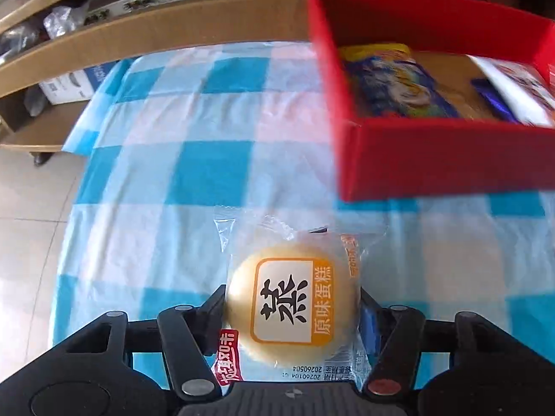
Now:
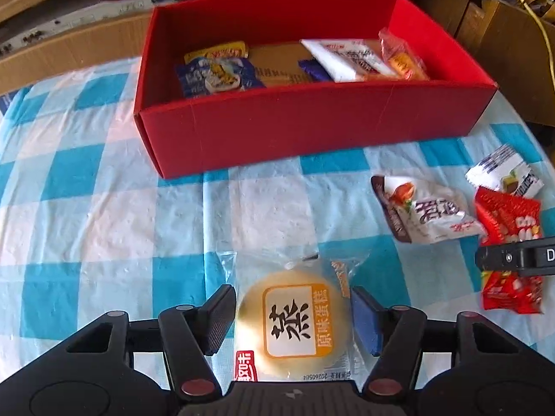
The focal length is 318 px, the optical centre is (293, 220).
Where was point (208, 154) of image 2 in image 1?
[407, 183]
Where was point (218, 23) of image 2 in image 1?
[381, 19]
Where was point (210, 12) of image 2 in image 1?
[374, 5]
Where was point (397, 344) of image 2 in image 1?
on the gripper
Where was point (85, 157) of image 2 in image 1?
[227, 156]
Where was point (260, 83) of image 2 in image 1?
[444, 100]
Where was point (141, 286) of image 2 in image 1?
hidden
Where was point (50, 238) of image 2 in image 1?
[182, 257]
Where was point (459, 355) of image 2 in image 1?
on the gripper
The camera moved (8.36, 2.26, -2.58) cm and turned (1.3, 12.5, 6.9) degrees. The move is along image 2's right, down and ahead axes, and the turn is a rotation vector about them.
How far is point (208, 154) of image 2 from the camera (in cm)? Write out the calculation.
In image 1: (407, 183)
Lens distortion: too large to triangulate
Depth by eye ≈ 21.3 cm
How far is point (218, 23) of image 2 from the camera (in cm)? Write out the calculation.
In image 1: (381, 19)
Lens distortion: too large to triangulate
Depth by eye ≈ 28.3 cm
